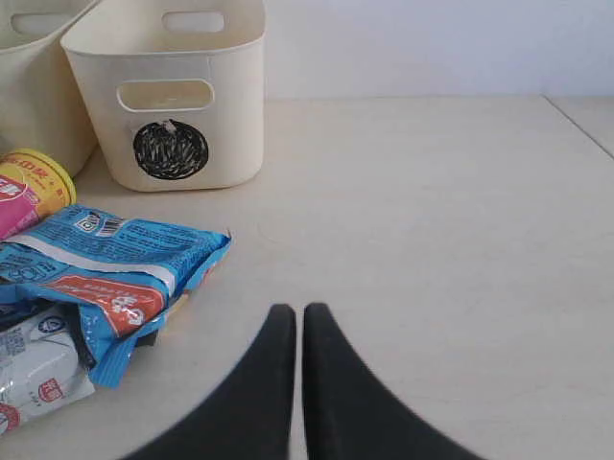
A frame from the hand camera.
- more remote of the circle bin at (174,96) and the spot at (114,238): the circle bin at (174,96)
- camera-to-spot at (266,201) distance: 461mm
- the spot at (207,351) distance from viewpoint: 316mm
